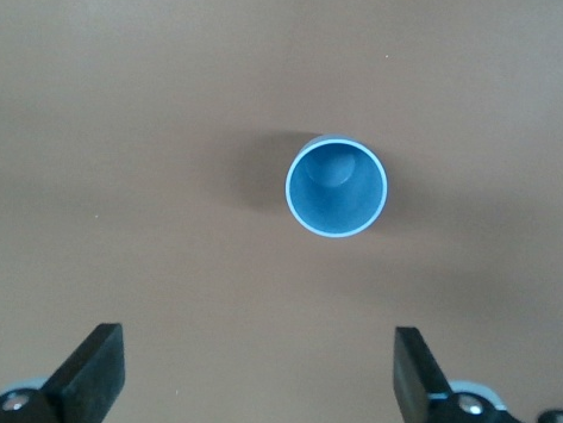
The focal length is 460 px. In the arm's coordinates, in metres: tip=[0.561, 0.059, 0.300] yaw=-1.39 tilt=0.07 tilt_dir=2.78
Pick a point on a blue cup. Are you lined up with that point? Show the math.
Blue cup: at (336, 185)
Where the gripper would land: (287, 199)
Error right in the image ≈ 0.045 m
Error up in the image ≈ -0.010 m, after correcting for the viewing angle (in raw pixels, the point is above the landing spot)
Image right, in the arm's axes = (cos(yaw), sin(yaw)) = (cos(-1.39), sin(-1.39)) = (0.180, -0.984)
Image up, in the arm's axes = (-sin(yaw), cos(yaw)) = (0.984, 0.180)
Move = error right × image right + error up × image up = 0.045 × (0.180, -0.984) + (-0.010) × (0.984, 0.180) = (-0.002, -0.046) m
New position = tip + move = (0.561, 0.059) + (-0.002, -0.046) = (0.559, 0.013) m
Length of the move = √((-0.002)² + (-0.046)²) = 0.046 m
Lined up (within 0.02 m)? 0.046 ≥ 0.02, so no
